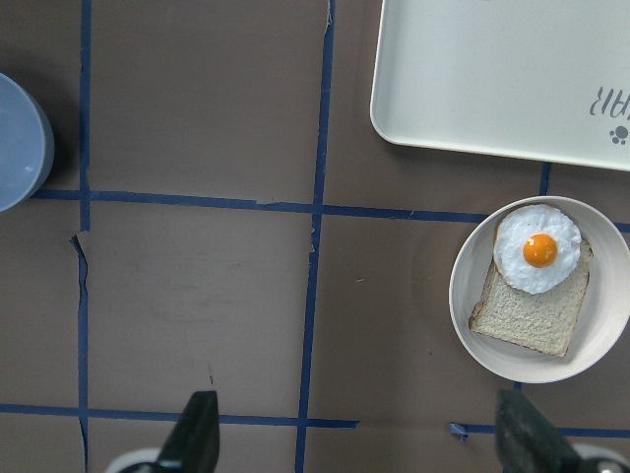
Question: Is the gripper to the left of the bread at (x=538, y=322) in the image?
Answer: Yes.

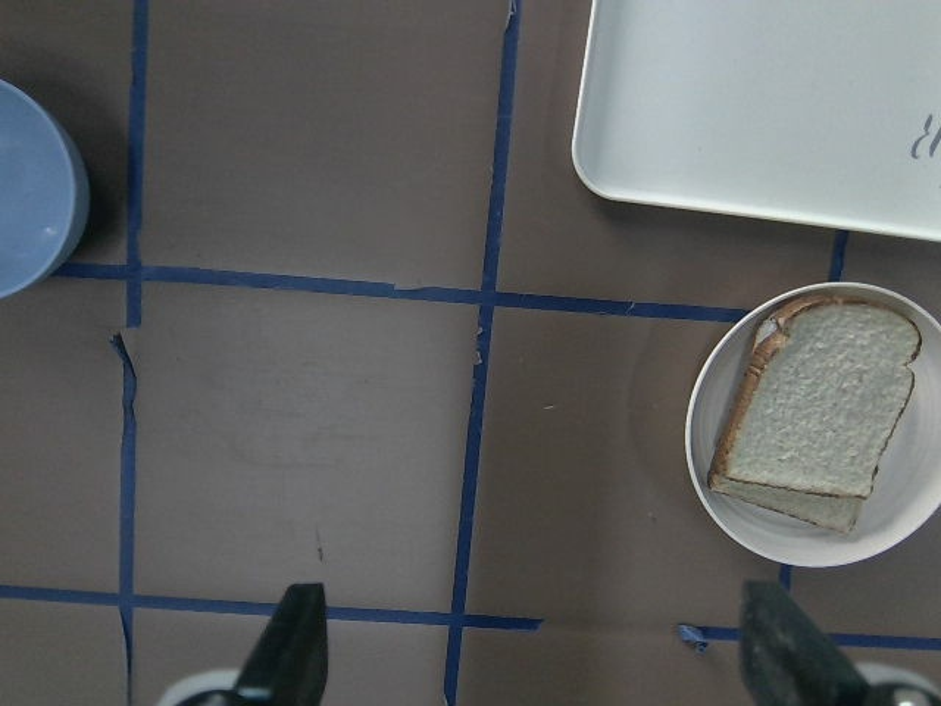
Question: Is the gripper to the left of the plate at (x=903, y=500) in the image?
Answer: Yes.

